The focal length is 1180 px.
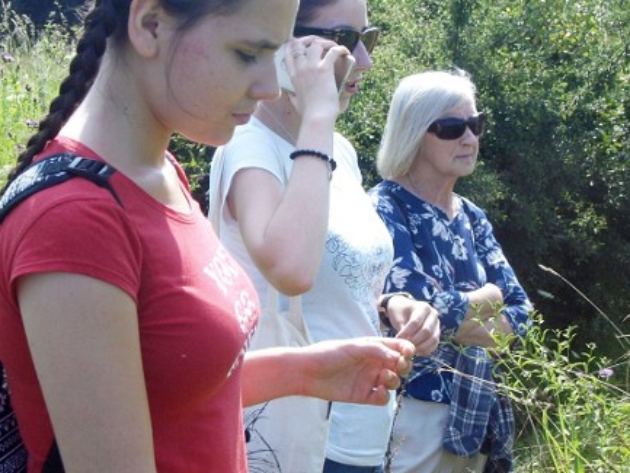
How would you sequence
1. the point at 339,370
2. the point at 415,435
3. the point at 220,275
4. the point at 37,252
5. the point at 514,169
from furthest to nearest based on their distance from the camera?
the point at 514,169 > the point at 415,435 > the point at 339,370 > the point at 220,275 > the point at 37,252

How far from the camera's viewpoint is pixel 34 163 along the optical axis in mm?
1522

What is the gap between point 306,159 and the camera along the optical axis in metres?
2.36

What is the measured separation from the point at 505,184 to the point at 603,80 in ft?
5.09

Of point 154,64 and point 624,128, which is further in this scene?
point 624,128

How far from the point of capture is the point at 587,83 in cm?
838

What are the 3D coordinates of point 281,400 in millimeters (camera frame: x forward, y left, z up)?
(2261, 64, -316)

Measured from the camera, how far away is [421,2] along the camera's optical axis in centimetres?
854

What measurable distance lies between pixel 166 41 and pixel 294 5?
0.70 ft

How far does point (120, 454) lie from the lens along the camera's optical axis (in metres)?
1.35

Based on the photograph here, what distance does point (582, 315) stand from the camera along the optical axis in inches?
324

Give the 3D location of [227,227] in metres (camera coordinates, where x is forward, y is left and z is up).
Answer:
(2.48, 0.18, 0.02)

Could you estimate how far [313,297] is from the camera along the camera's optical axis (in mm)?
2579

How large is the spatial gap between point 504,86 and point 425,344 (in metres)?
5.46

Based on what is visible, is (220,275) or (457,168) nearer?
(220,275)

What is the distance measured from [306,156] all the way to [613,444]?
99 cm

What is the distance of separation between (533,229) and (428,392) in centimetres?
407

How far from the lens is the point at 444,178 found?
12.7 ft

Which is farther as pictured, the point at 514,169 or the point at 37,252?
the point at 514,169

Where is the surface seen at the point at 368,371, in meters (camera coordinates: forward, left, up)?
(2.07, -0.09, -0.24)

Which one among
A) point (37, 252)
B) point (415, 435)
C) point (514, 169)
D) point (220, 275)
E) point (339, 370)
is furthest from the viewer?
point (514, 169)

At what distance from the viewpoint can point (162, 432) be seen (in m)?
1.52

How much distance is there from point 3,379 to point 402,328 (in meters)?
1.28
